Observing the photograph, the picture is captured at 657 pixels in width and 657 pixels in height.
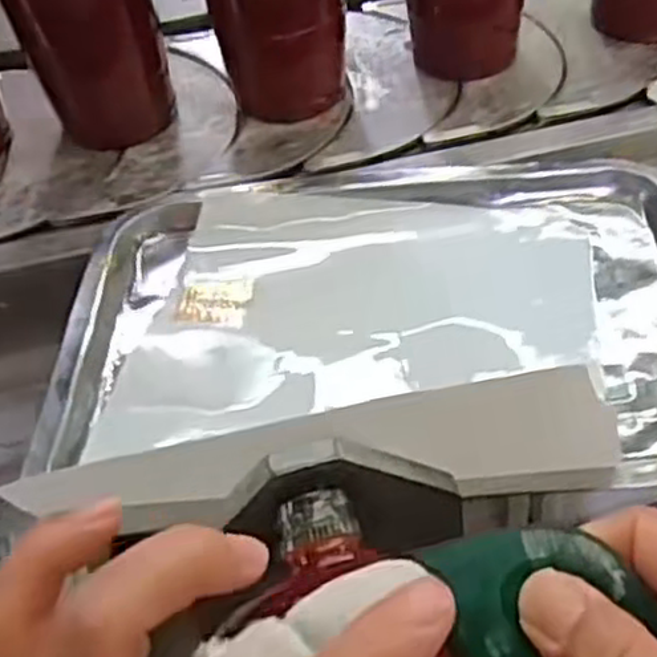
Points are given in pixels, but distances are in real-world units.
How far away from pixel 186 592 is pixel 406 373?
20.5cm

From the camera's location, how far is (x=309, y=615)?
0.215 m

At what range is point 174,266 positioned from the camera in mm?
460

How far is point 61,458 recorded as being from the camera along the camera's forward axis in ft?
1.238

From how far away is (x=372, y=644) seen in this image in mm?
197

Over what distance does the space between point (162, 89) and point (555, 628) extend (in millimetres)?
440

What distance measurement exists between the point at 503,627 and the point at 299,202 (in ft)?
0.958

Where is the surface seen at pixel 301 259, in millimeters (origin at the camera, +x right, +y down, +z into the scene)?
(-13, -36, 456)

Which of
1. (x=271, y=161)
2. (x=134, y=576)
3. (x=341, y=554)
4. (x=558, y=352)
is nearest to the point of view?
(x=134, y=576)

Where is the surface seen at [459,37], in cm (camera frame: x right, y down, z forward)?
(8.6, -19.2, 56.0)

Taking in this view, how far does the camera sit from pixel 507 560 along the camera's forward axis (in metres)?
0.244

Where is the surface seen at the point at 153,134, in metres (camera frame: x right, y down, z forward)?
(-0.114, -0.127, 0.576)

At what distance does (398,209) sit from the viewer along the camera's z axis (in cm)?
47.0

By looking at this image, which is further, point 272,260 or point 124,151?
point 124,151

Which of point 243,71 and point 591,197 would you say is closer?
point 591,197

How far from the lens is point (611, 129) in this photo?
52.4 cm

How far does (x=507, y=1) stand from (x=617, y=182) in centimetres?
17.3

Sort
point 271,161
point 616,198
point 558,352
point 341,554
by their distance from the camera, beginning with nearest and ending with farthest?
point 341,554
point 558,352
point 616,198
point 271,161

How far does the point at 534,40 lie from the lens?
61.0 cm

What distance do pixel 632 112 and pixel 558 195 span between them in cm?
12.1

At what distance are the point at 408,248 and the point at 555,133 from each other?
0.154 metres

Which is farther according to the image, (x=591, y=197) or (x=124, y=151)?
(x=124, y=151)

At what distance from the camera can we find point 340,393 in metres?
0.393
